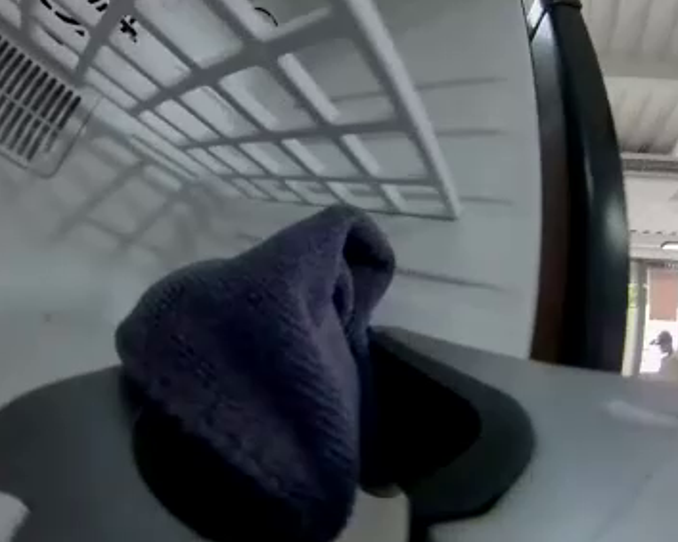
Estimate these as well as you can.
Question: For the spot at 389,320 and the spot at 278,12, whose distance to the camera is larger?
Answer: spot at 278,12

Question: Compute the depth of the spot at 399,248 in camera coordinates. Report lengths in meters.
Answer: 0.136

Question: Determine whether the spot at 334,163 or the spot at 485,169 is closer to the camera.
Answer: spot at 485,169

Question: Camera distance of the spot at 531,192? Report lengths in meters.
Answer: 0.114

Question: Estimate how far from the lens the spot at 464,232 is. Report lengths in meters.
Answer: 0.124

